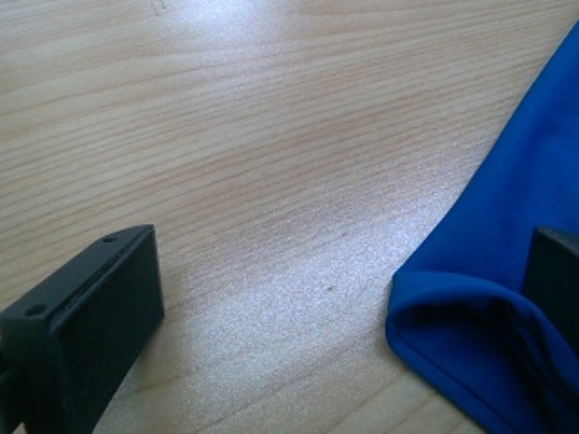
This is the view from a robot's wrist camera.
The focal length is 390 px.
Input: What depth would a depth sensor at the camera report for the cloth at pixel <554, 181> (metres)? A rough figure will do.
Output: The camera sees the cloth at pixel <554, 181> at a depth of 0.10 meters.
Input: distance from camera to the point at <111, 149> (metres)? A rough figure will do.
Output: The camera is separated from the point at <111, 149> by 0.12 meters.
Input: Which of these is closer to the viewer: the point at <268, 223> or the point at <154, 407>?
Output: Between the point at <268, 223> and the point at <154, 407>, the one more in the foreground is the point at <154, 407>.
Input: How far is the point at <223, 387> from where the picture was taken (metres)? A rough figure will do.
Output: The distance between the lens and the point at <223, 387> is 0.09 meters.
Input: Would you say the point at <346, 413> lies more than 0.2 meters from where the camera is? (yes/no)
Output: no
